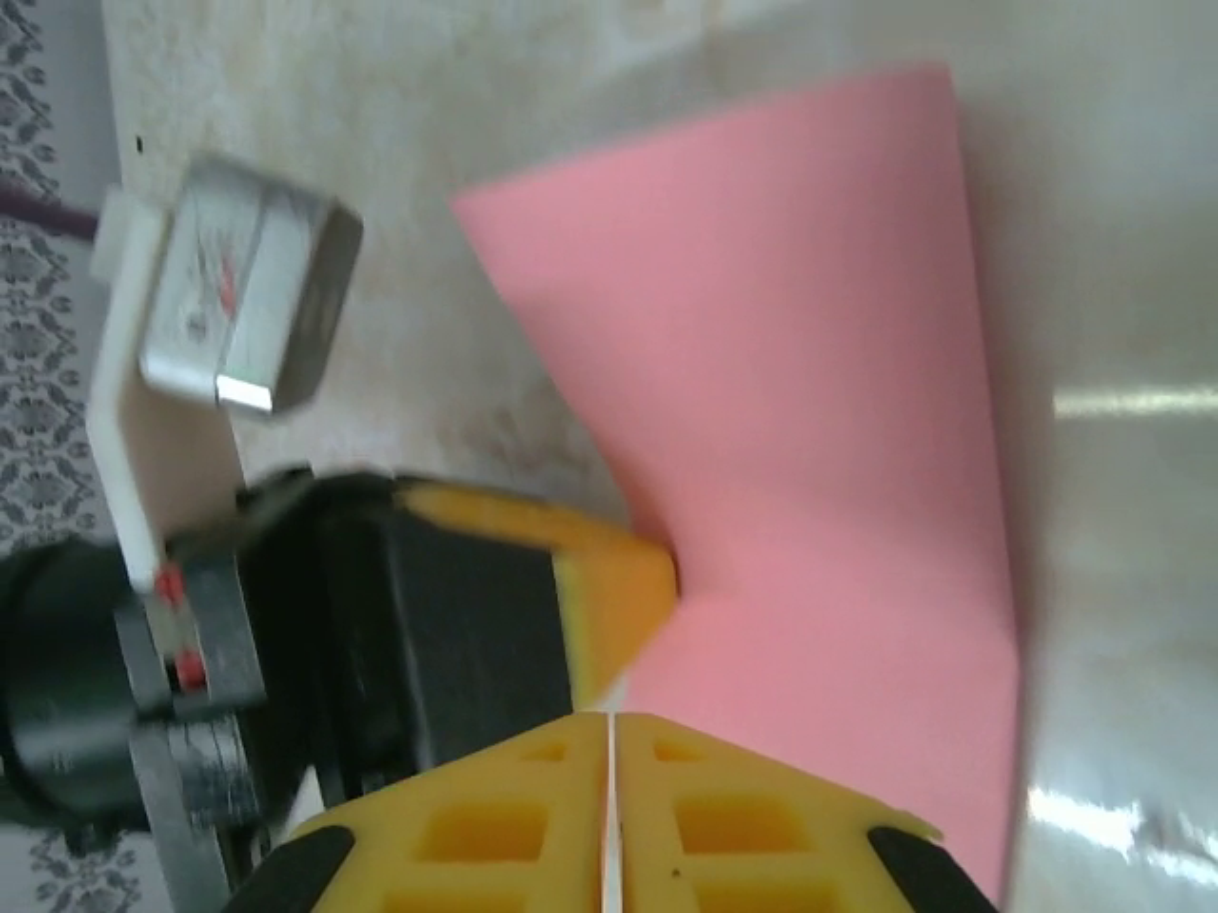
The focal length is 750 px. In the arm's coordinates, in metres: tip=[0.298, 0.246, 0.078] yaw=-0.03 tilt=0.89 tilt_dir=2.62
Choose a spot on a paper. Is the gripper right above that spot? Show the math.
Paper: at (750, 447)
Going straight down, the gripper lands at: (888, 631)
Error right in the picture ≈ -0.029 m
Error up in the picture ≈ 0.034 m
Picture right, in the arm's axes = (cos(yaw), sin(yaw)) = (cos(-0.03), sin(-0.03)) = (1.000, -0.030)
Picture up, in the arm's axes = (-sin(yaw), cos(yaw)) = (0.030, 1.000)
Move = error right × picture right + error up × picture up = -0.029 × (1.000, -0.030) + 0.034 × (0.030, 1.000) = (-0.028, 0.035) m
Goal = tip + move = (0.298, 0.246) + (-0.028, 0.035) = (0.270, 0.281) m
Distance to move = √((-0.028)² + 0.035²) = 0.045 m
Lined up (within 0.02 m)? 0.045 ≥ 0.02, so no
